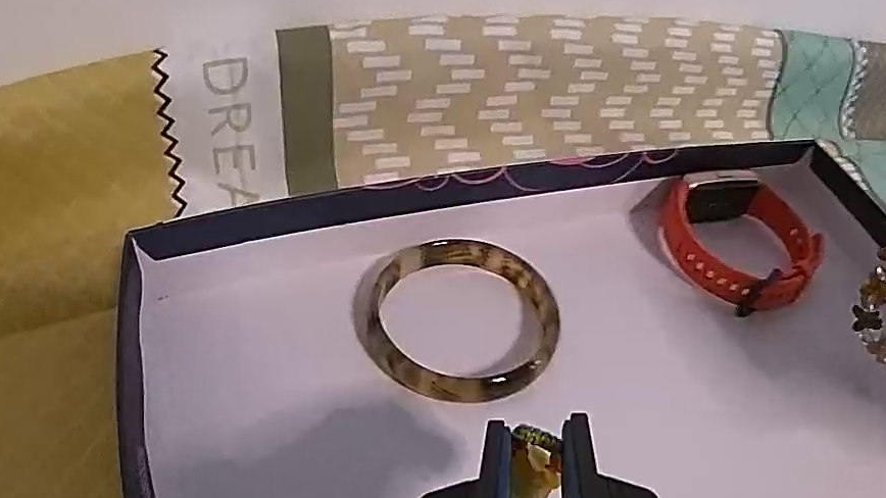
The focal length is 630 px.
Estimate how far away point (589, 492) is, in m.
0.094
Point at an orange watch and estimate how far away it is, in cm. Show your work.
Pixel: (701, 198)
Edge pixels: (671, 187), (801, 292)
Apparent size = √((801 - 671)² + (292 - 187)²) = 167 px
Physical size ≈ 6.6 cm
Depth = focal length × physical size / apparent size = 630 × 6.6 / 167 = 24.9 cm
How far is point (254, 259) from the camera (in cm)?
18.9
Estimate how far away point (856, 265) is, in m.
0.269
